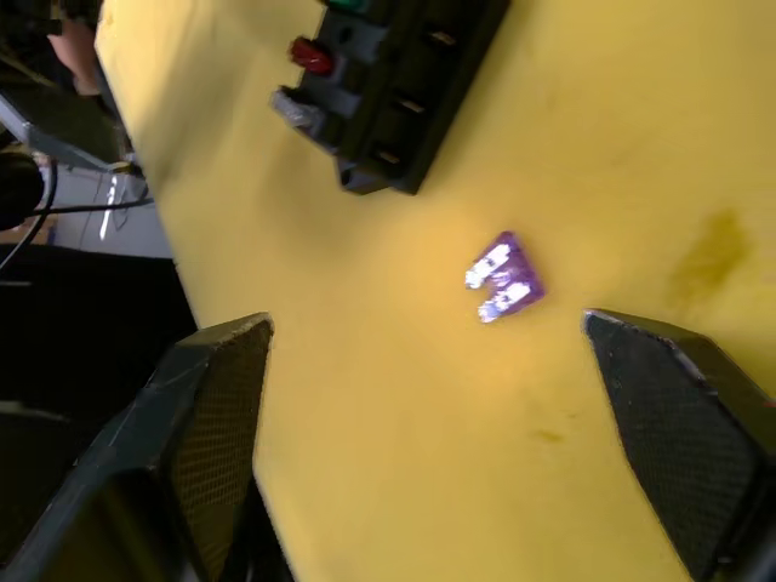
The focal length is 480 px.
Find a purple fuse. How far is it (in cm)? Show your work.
Pixel: (503, 277)
Edges: (486, 251), (516, 311)
Size in the image = √((516 − 486)² + (311 − 251)²) = 67 px
Real size ≈ 1.7 cm
Depth = focal length × real size ÷ size in the image = 480 × 1.7 ÷ 67 = 12.2 cm
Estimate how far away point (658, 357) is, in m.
0.076
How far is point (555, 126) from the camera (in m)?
0.114
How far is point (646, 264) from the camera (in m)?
0.097
